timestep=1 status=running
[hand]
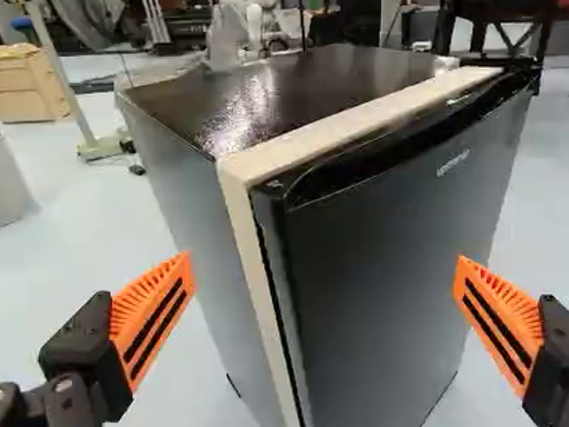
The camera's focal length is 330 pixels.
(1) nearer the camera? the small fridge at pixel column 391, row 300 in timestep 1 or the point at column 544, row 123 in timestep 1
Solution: small fridge at pixel column 391, row 300 in timestep 1
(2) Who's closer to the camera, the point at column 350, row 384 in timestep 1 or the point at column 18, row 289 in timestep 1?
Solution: point at column 350, row 384 in timestep 1
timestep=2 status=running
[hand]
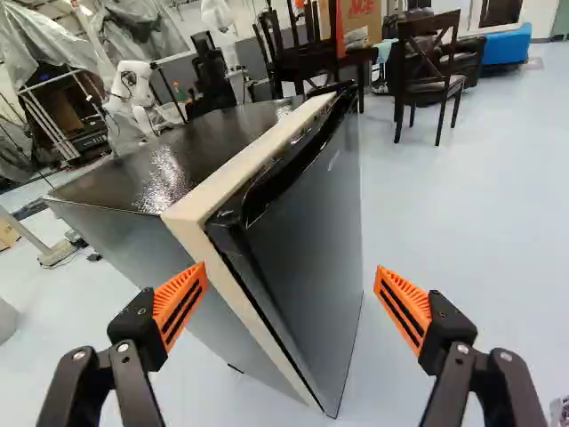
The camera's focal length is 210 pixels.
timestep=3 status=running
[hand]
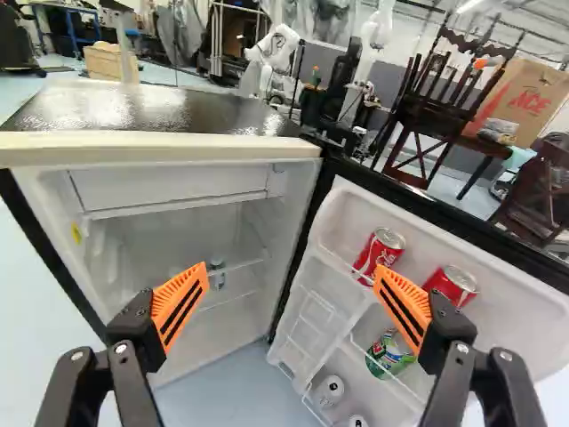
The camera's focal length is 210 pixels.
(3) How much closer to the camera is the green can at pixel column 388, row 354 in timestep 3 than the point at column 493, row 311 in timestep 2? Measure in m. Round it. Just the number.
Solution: 0.4
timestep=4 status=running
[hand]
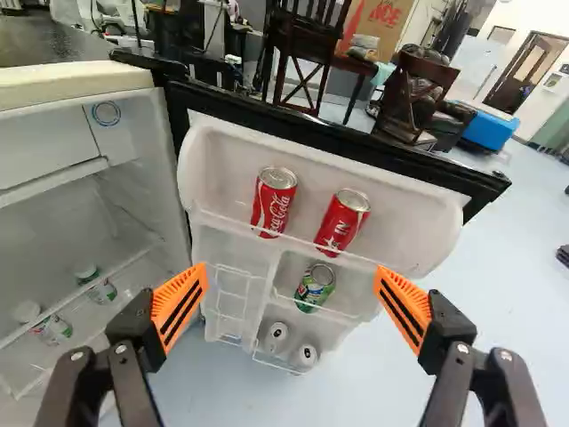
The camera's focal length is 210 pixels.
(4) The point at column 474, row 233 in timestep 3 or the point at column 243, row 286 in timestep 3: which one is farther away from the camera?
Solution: point at column 243, row 286 in timestep 3
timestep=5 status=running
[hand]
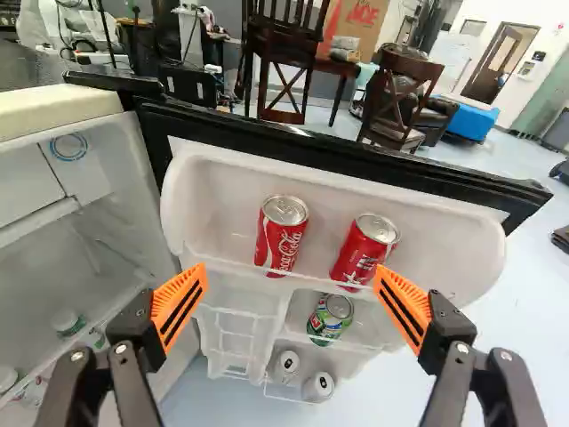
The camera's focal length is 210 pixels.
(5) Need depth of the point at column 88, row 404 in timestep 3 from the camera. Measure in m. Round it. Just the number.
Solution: 0.1
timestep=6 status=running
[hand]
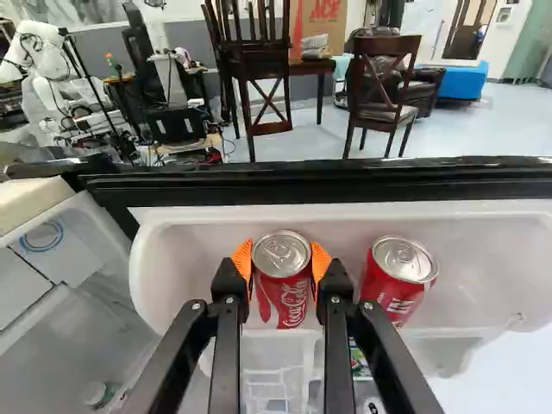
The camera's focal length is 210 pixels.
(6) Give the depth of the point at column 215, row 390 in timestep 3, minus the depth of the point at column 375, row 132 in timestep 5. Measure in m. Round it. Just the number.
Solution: -1.0
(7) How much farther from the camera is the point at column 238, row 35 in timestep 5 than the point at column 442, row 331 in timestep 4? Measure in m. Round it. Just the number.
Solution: 2.5
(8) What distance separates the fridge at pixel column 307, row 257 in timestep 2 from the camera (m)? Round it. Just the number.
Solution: 0.3
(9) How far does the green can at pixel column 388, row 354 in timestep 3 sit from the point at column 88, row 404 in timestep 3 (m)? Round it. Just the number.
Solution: 0.5
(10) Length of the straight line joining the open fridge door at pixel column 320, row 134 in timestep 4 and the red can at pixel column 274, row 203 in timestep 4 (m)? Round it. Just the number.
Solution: 0.1
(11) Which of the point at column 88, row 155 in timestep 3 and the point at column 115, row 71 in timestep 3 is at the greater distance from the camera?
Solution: point at column 115, row 71 in timestep 3
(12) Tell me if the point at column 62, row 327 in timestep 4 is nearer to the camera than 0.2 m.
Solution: No.
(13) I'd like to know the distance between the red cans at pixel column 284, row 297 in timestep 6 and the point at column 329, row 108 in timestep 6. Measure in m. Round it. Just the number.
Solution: 3.8
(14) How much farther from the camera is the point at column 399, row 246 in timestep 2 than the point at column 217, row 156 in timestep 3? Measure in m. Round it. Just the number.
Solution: 0.8
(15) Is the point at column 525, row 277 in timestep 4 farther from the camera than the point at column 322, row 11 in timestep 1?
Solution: No.
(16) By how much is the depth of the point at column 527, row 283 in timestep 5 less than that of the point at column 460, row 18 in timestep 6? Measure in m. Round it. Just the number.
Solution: 3.7
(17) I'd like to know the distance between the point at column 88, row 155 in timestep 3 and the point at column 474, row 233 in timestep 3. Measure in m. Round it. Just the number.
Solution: 0.5
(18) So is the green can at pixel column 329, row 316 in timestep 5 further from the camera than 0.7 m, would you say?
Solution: No.
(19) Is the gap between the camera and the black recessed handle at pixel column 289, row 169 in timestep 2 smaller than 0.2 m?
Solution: No.
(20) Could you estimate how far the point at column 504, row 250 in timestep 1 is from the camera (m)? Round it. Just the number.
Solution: 1.2
